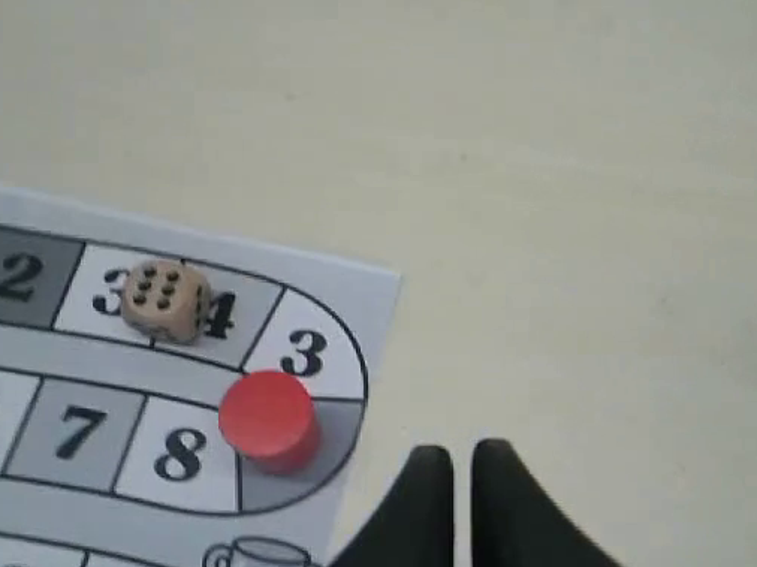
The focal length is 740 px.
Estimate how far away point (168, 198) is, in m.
0.36
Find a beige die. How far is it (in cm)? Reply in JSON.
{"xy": [166, 295], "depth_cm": 31.7}
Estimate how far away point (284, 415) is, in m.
0.27
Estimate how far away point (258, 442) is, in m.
0.27
